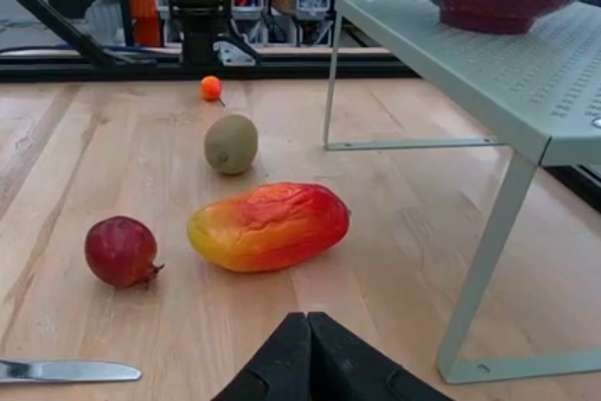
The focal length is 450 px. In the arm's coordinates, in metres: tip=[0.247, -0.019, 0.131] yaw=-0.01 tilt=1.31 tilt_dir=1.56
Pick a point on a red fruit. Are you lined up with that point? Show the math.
Red fruit: pixel (121, 242)
Going straight down, the gripper lands: below the picture
Gap right in the picture ≈ -0.105 m
Gap up in the picture ≈ 0.171 m
Picture right, in the arm's axes = (cos(yaw), sin(yaw)) = (cos(-0.01), sin(-0.01)) = (1.000, -0.010)
Picture up, in the arm's axes = (-sin(yaw), cos(yaw)) = (0.010, 1.000)
Move = gap right · picture right + gap up · picture up = -0.105 · (1.000, -0.010) + 0.171 · (0.010, 1.000) = (-0.103, 0.172) m
New position = tip + move = (0.247, -0.019) + (-0.103, 0.172) = (0.144, 0.153) m
Length of the move = √((-0.103)² + 0.172²) = 0.200 m
Lined up (within 0.02 m)? 0.200 ≥ 0.02, so no
